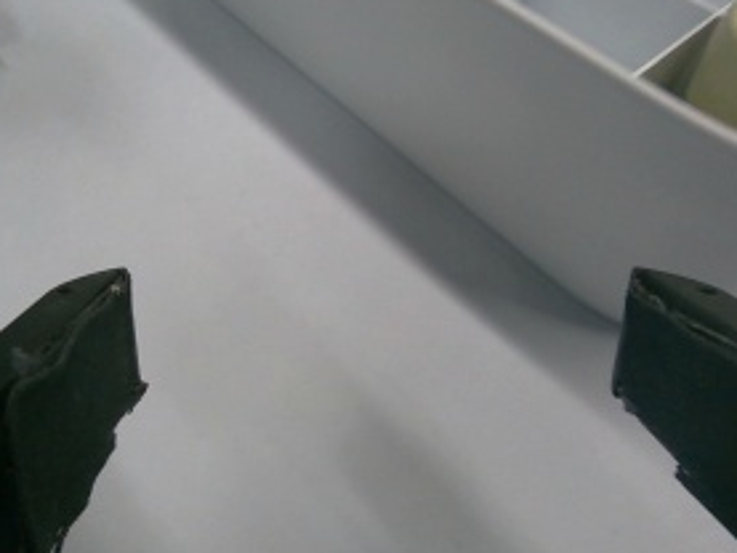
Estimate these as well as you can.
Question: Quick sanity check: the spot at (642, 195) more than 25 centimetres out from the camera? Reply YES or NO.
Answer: NO

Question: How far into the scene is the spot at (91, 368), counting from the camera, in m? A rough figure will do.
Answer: The camera is 0.07 metres from the spot at (91, 368).

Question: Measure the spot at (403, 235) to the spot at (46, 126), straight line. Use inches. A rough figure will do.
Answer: My estimate is 5 inches.

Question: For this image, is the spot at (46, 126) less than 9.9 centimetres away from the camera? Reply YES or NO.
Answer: NO

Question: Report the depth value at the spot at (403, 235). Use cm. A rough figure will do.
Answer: Close to 19 centimetres.

